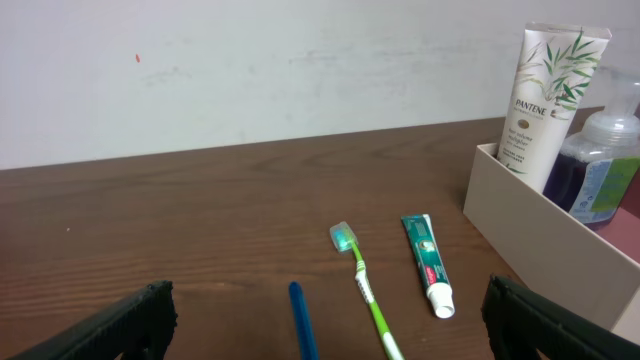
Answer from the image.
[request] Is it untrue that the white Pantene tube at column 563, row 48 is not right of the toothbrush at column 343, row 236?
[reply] yes
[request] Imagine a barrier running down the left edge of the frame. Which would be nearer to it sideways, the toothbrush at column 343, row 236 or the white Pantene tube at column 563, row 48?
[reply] the toothbrush
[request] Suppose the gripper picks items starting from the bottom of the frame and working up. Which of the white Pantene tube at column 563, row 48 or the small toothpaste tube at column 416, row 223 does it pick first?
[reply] the small toothpaste tube
